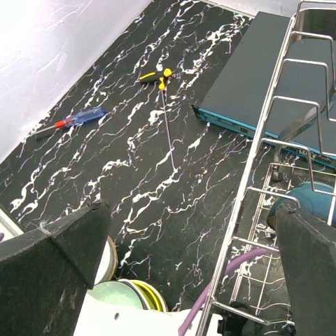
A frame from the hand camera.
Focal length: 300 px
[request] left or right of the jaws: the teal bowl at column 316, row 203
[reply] With respect to the fingers, the teal bowl at column 316, row 203 is located on the right.
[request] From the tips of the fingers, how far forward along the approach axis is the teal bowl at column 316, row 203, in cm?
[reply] The fingertips would come level with the teal bowl at column 316, row 203 after a forward move of 13.6cm.
